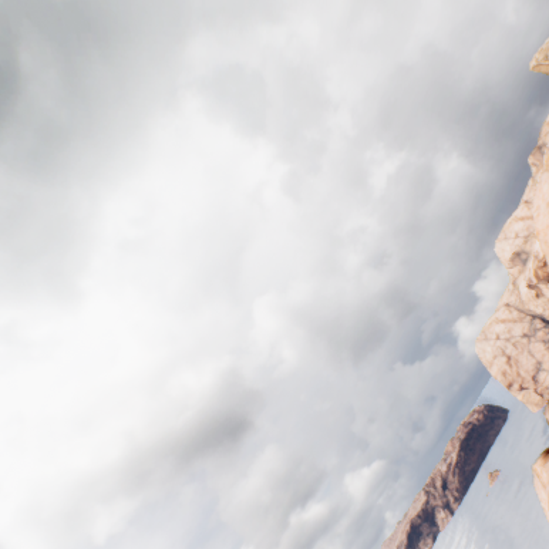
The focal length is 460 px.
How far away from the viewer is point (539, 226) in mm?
22776

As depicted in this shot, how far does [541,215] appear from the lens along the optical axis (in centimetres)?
2285

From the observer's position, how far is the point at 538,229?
22860 mm

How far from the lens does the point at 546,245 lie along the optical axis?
872 inches
